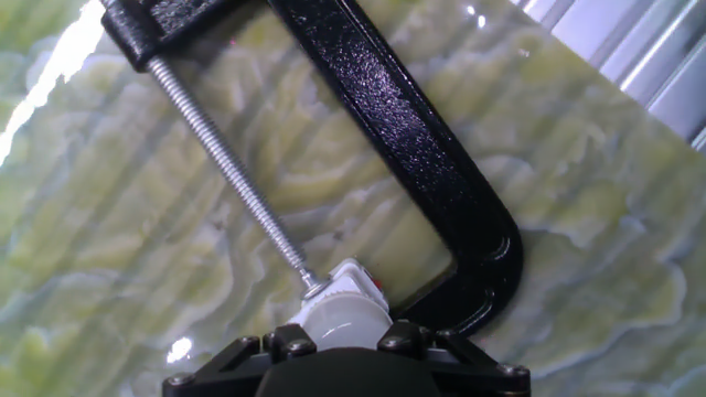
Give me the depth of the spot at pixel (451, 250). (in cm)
31.8 centimetres
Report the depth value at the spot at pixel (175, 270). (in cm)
34.1 centimetres
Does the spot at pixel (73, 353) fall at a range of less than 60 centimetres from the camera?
Yep
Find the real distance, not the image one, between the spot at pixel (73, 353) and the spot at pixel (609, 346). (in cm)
36.5 centimetres
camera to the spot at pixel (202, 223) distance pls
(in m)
0.337 metres
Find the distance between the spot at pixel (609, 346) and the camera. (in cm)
33.0 centimetres
